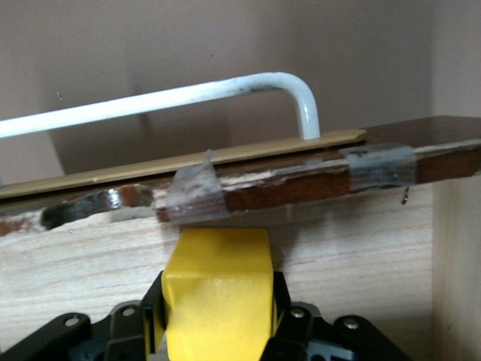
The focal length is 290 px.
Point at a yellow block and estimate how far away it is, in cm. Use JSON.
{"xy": [218, 274], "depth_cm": 12.8}
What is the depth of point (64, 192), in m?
0.120
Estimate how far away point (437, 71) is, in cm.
25.5
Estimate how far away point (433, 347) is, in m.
0.188
